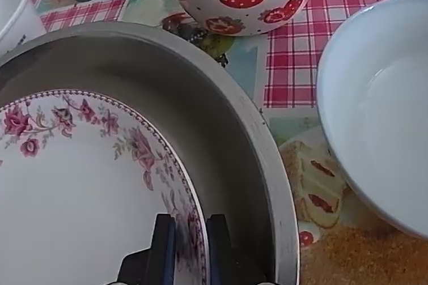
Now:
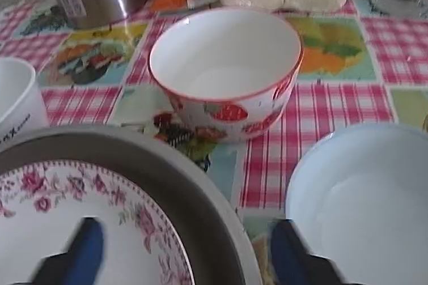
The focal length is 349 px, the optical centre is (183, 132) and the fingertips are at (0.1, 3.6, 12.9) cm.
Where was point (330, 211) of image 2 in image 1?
[373, 103]
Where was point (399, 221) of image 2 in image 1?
out of view
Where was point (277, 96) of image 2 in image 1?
out of view
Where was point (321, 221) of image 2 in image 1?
[363, 116]
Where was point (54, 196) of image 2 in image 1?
[41, 135]
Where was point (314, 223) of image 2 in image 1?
[356, 118]
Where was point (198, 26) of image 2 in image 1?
out of view
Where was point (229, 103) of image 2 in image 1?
out of view
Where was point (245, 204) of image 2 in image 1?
[270, 104]
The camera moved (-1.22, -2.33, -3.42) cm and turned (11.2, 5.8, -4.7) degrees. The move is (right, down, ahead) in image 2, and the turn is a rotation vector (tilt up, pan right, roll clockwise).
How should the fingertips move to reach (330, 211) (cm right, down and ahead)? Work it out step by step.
Same point in image 1: (373, 103)
Lens distortion: too large to triangulate
Depth by eye ≈ 18.3 cm
Right of the camera ≈ 8.4 cm
Down from the camera ≈ 4.5 cm
From the fingertips = (right, down, depth) - fingertips = (8.4, 4.5, 18.3) - (0.1, 3.6, 12.9) = (8.3, 0.9, 5.4) cm
Would the fingertips close on that exact spot? no
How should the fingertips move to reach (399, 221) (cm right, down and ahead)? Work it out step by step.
Same point in image 1: out of view, so can't triangulate
Depth by eye ≈ 17.0 cm
Right of the camera ≈ 12.5 cm
Down from the camera ≈ 5.2 cm
From the fingertips = (right, down, depth) - fingertips = (12.5, 5.2, 17.0) - (0.1, 3.6, 12.9) = (12.4, 1.6, 4.1) cm
Would the fingertips close on that exact spot? no
